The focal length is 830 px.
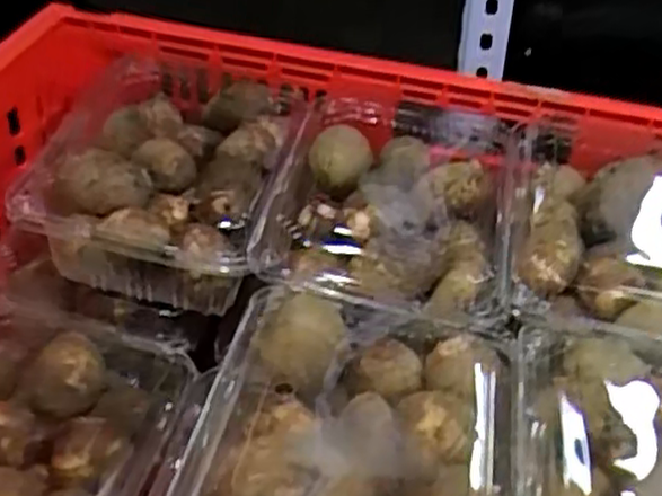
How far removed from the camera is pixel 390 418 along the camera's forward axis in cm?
33.1

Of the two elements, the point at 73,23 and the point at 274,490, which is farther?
the point at 73,23

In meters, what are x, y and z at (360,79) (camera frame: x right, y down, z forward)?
(0.018, -0.103, 0.508)

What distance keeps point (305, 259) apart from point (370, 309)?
0.131ft

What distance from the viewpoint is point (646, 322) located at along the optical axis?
39.1 cm

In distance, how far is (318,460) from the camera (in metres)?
0.302

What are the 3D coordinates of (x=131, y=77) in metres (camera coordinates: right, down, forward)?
(-0.126, -0.108, 0.532)

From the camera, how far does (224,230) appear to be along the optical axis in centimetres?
42.7

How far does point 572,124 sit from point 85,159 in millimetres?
278

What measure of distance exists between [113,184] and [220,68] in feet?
0.458

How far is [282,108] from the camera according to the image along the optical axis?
0.506 meters

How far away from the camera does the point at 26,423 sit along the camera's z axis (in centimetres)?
40.4

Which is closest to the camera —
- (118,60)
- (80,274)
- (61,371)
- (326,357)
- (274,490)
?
(274,490)

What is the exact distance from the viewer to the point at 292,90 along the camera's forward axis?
20.80 inches

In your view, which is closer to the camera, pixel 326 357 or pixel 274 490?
pixel 274 490

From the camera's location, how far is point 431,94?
0.502m

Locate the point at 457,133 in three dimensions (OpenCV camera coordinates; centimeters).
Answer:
(7.8, -7.0, 50.9)

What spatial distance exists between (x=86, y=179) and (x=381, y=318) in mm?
168

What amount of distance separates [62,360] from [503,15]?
340 mm

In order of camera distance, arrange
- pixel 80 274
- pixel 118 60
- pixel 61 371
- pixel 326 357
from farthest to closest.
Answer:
pixel 118 60 → pixel 80 274 → pixel 61 371 → pixel 326 357

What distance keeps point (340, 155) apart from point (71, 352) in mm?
174

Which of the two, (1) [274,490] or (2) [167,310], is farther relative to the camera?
(2) [167,310]

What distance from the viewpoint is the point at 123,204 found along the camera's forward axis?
443mm
